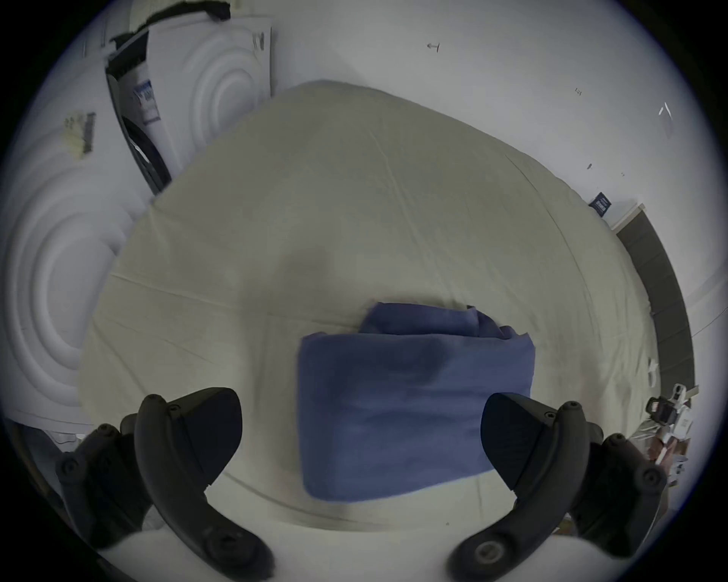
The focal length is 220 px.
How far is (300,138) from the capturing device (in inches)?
11.07

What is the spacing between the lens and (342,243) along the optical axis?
21.0 centimetres

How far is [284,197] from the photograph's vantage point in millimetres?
223

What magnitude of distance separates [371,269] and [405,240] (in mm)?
57

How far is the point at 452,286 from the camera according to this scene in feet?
0.70

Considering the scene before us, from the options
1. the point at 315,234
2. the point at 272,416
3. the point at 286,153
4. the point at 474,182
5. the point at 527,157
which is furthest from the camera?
the point at 527,157

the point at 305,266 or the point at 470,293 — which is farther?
the point at 470,293

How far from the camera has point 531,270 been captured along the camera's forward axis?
25.7cm

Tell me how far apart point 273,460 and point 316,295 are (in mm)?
144

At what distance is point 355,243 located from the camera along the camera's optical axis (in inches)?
8.38

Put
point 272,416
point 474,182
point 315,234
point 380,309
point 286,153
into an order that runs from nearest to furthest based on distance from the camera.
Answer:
point 272,416 → point 380,309 → point 315,234 → point 286,153 → point 474,182

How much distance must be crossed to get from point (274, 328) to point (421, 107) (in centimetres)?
76.0

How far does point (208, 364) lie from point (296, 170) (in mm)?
246

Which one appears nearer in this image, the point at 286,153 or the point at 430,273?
the point at 430,273

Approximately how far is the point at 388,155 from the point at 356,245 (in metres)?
0.20

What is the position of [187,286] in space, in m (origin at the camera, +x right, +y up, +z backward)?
(-0.168, 0.005, -0.160)

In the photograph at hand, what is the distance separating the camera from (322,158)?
0.27m

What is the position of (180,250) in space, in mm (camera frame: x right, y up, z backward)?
(-196, 44, -172)

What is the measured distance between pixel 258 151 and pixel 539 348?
473 mm

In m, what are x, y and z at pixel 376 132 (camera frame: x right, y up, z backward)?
(0.022, 0.300, -0.331)

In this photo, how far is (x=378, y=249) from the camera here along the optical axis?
21.5 cm

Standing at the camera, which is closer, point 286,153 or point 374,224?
point 374,224

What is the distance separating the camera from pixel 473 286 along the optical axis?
0.22m
